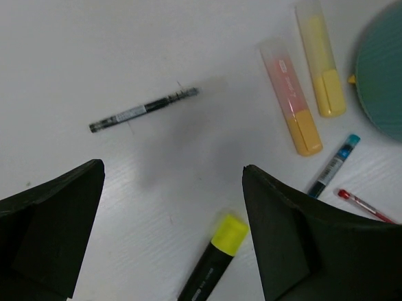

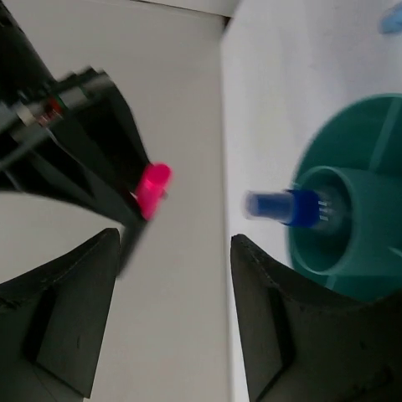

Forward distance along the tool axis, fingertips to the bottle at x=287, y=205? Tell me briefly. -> 3.7 cm in the pointing direction.
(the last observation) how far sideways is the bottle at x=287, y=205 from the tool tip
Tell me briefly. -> 6.3 cm to the right, roughly.
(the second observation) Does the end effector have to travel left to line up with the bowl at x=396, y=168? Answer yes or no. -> No.
